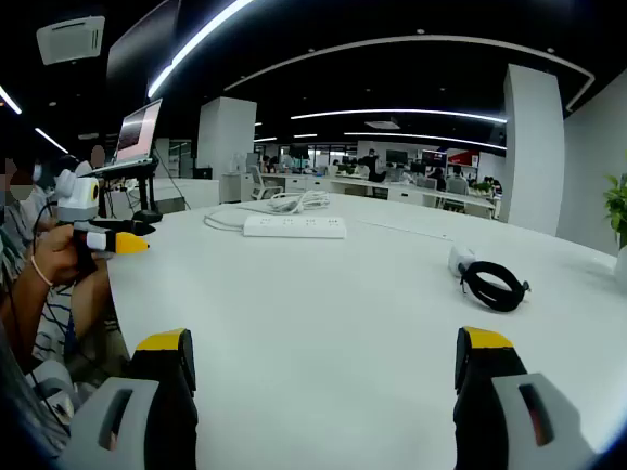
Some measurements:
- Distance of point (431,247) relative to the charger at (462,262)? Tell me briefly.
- I get 16.4 centimeters.
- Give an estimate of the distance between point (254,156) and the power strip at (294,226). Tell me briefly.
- Around 403.9 centimeters, point to point.
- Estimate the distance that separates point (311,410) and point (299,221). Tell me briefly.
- About 37.8 centimeters.
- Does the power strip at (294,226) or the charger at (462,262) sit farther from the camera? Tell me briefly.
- Farther: the power strip
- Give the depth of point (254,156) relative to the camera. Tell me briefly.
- Maybe 405.1 centimeters.
